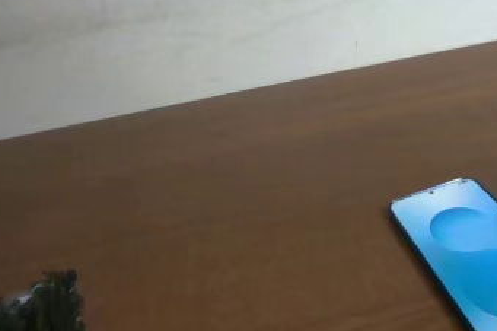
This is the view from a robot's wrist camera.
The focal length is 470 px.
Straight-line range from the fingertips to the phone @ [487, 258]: 24.8 cm.
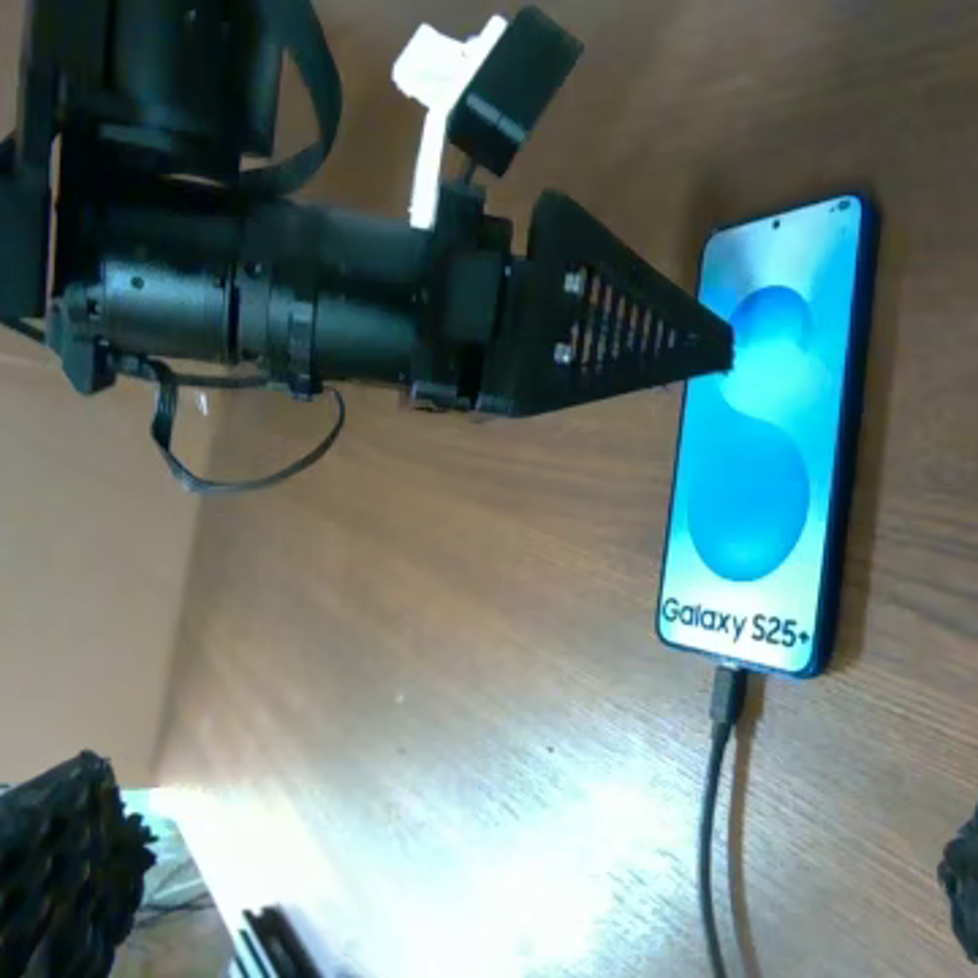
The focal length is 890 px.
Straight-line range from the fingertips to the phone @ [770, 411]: 22.9 cm.
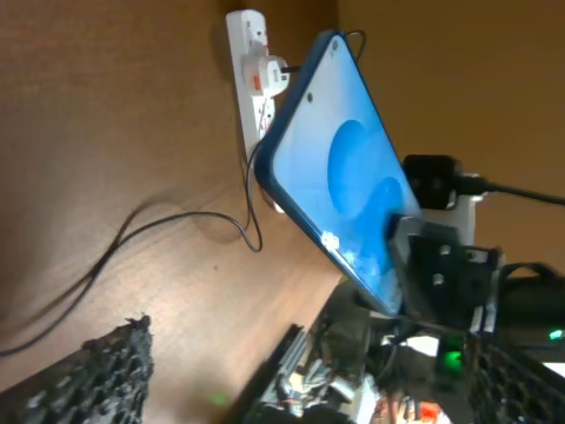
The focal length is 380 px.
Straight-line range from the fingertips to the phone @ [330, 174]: 7.7 cm.
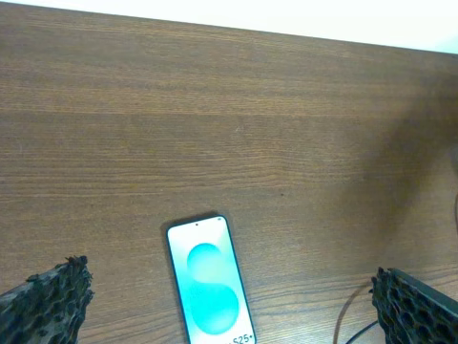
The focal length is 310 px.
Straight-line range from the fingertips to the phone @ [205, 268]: 28.2 cm.
